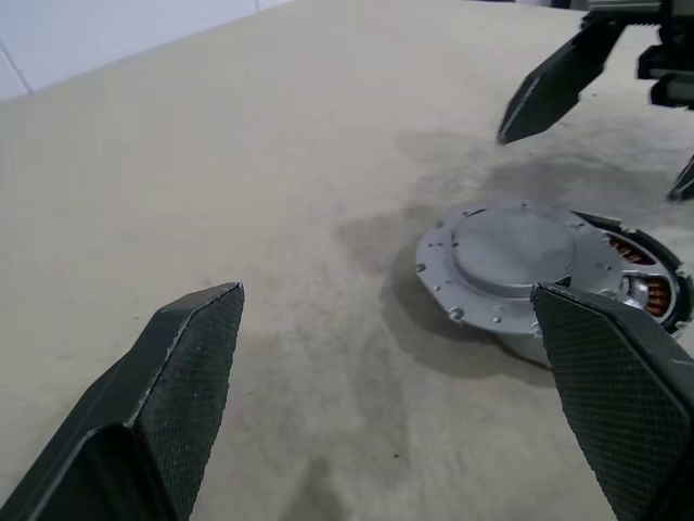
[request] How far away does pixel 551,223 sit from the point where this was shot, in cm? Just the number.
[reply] 20.6
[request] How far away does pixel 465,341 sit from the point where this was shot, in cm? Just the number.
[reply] 20.3
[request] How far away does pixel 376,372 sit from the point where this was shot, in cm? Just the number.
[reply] 19.6
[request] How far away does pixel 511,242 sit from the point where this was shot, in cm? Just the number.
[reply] 19.9
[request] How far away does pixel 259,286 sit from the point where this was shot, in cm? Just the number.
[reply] 24.1
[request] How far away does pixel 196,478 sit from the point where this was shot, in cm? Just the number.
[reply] 7.3
